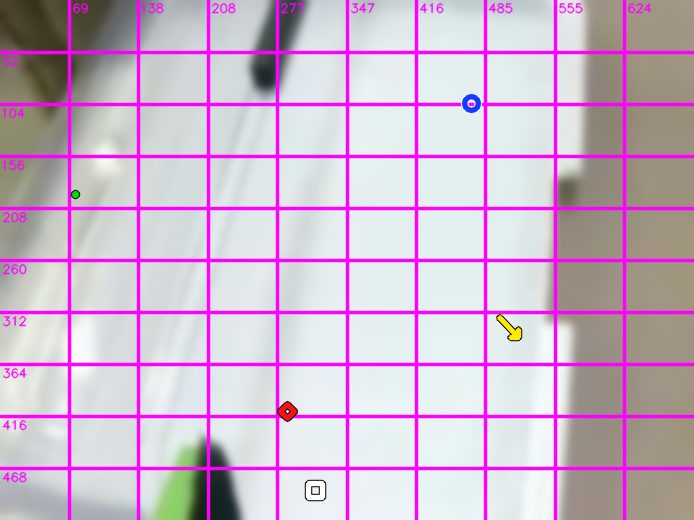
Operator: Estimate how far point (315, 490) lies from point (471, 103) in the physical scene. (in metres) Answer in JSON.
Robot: {"value_m": 0.269}
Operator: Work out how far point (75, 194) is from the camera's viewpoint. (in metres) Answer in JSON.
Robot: {"value_m": 0.343}
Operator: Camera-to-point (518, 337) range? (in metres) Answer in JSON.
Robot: {"value_m": 0.467}
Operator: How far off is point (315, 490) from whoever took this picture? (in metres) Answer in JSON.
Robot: {"value_m": 0.436}
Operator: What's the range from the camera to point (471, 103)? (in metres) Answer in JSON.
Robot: {"value_m": 0.555}
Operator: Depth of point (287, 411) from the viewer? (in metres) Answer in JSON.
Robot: {"value_m": 0.462}
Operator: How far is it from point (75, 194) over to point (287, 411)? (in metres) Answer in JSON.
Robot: {"value_m": 0.179}
